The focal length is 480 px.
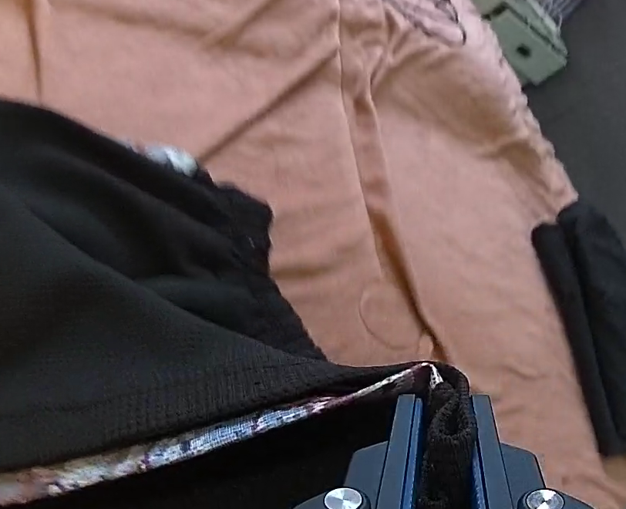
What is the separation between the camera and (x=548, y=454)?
0.338m

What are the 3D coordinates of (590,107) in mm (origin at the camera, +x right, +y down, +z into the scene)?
(918, -527, 1366)

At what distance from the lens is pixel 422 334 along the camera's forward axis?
32.5 centimetres

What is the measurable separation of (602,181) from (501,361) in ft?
4.180

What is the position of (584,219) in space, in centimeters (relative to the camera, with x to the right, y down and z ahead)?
(30.3, -4.4, 47.2)

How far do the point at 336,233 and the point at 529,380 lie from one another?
0.214m

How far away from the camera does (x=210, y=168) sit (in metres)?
0.294

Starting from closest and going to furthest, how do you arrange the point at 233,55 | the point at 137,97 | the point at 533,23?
the point at 137,97
the point at 233,55
the point at 533,23

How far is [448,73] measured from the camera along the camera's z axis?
512 mm

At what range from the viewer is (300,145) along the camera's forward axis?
35.3 centimetres

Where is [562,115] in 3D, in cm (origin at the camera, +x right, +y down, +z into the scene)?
(85.4, -51.3, 146.0)

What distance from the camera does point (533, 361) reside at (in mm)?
388

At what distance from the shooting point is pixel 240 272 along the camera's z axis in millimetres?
231

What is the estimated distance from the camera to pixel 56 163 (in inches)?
7.88

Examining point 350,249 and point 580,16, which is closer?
point 350,249

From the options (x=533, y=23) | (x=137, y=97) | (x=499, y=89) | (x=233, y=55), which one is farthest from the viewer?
(x=533, y=23)

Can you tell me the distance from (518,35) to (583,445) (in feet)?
4.474

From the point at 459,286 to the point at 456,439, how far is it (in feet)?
0.995

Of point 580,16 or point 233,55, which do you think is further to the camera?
point 580,16

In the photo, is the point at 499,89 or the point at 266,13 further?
the point at 499,89

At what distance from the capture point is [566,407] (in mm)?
387

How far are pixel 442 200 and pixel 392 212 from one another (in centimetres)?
8.8

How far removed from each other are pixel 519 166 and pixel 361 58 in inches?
10.49
